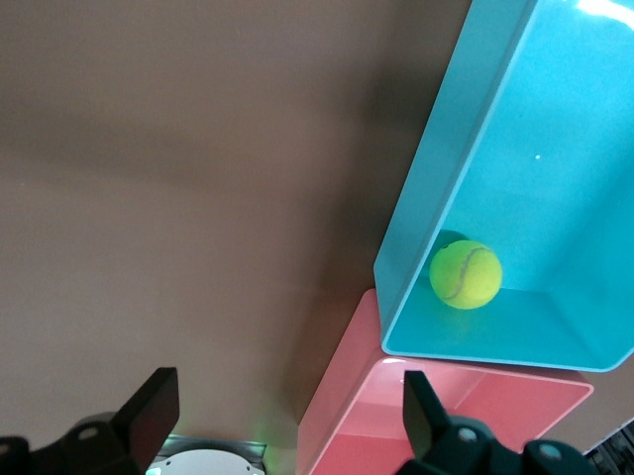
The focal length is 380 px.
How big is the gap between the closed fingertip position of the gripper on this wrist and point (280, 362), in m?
0.298

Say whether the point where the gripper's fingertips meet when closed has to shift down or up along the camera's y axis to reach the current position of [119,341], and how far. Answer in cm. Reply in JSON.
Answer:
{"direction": "down", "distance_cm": 4.9}

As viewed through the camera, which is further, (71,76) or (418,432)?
(71,76)

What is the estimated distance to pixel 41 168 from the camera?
0.296 meters

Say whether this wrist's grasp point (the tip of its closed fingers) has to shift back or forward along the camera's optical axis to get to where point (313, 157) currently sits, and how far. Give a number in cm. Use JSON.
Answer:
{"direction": "forward", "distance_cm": 15.1}

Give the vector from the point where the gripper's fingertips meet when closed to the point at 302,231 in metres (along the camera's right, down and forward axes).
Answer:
(-0.005, -0.067, 0.189)

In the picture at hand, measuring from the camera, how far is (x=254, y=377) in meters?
0.463

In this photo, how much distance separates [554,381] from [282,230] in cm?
29.9

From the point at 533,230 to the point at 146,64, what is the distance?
1.227ft

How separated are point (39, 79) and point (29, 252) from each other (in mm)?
153

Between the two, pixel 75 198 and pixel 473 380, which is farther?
pixel 473 380

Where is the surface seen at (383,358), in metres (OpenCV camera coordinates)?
(0.053, 0.098, 0.314)

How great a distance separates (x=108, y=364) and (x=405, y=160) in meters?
0.380

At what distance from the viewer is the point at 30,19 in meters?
0.246

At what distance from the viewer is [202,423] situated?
504mm

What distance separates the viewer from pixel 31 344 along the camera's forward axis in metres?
0.391

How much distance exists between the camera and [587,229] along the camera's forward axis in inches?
15.23

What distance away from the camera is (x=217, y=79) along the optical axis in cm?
27.6

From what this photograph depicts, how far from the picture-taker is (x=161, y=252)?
1.137ft

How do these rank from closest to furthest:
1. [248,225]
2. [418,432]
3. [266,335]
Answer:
[418,432], [248,225], [266,335]

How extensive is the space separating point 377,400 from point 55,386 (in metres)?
0.399

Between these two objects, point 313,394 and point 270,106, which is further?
point 313,394

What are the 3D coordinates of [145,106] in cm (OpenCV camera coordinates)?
(-12.8, -9.8, 28.0)

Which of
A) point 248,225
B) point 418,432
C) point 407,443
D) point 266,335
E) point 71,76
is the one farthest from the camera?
point 407,443

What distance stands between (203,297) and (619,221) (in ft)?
1.351

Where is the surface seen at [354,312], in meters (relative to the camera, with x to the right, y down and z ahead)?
(0.037, 0.079, 0.415)

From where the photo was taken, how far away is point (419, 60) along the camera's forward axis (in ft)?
0.934
